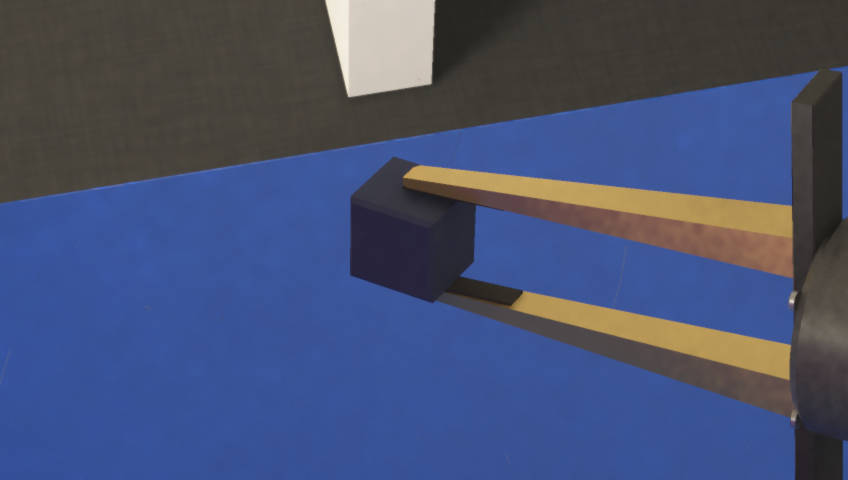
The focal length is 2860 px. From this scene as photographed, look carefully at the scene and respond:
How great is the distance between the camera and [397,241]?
29.41 inches

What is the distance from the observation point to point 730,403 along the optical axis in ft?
2.827

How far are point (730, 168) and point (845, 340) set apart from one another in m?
0.236

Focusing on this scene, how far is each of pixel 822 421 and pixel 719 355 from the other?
42mm

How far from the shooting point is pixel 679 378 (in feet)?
2.396

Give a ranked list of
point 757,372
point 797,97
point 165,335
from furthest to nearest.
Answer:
1. point 165,335
2. point 757,372
3. point 797,97

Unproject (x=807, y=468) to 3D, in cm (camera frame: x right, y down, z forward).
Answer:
(9.7, 5.8, 72.0)

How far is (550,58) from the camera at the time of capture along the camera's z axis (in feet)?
6.658

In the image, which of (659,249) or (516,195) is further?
(659,249)

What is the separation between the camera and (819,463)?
28.36 inches

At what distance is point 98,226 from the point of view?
0.890 m

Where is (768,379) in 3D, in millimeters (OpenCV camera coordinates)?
(86, 35, 715)

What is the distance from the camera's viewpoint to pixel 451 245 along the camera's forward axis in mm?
753

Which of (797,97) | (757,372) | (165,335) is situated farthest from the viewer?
(165,335)

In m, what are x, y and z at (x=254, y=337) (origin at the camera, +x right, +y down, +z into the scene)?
(-0.052, 0.030, 0.870)

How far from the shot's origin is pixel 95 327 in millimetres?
871

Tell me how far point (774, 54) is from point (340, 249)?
1188 mm

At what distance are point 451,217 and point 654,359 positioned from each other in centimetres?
6.5

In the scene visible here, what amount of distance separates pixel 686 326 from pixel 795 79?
0.687 feet

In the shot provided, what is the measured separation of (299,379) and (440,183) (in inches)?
5.51

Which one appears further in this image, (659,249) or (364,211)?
(659,249)

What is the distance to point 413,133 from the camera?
6.539 feet

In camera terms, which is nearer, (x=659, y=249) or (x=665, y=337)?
(x=665, y=337)
